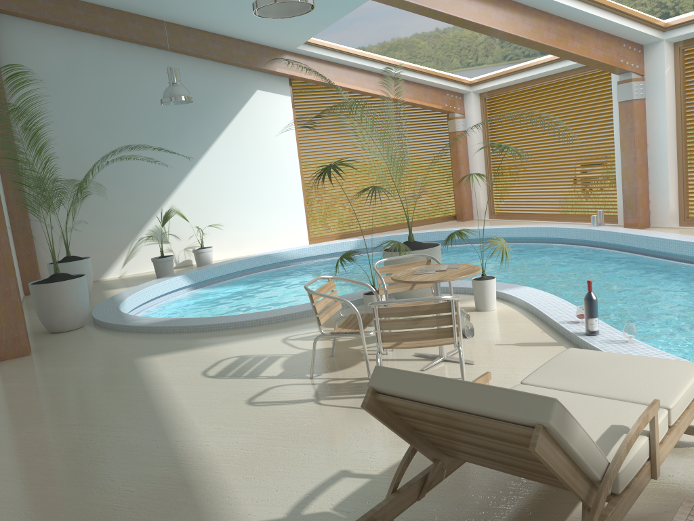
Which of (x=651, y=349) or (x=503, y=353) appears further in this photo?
(x=503, y=353)

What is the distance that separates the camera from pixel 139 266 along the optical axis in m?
12.0

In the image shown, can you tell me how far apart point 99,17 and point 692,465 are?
1153 centimetres

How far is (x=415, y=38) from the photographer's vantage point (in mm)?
19385

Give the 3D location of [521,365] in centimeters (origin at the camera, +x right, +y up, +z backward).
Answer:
(130, -78, -449)

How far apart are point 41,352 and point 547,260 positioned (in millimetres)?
7473

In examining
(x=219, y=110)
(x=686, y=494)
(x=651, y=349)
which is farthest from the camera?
(x=219, y=110)

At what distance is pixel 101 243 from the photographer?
11.6 metres

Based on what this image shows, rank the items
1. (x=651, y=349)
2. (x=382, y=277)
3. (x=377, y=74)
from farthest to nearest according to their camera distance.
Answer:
(x=377, y=74) > (x=382, y=277) > (x=651, y=349)

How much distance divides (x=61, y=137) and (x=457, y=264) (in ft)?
30.0

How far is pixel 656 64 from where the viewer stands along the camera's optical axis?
9.86 metres

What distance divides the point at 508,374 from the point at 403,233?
29.0ft

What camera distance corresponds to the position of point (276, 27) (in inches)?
438

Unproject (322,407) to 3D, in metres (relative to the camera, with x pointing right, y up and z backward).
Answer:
(-0.17, -1.01, -4.12)

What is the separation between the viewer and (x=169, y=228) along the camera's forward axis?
1213cm

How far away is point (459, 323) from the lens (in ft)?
14.0

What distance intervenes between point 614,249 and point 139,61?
9392 millimetres

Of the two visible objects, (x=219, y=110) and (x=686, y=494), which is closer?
(x=686, y=494)

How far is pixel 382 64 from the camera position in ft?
43.1

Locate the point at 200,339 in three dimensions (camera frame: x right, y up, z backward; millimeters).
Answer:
(-1545, -831, -6327)

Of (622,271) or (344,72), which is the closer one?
(622,271)

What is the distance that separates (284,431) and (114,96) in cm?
965

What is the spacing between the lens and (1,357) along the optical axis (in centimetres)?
637
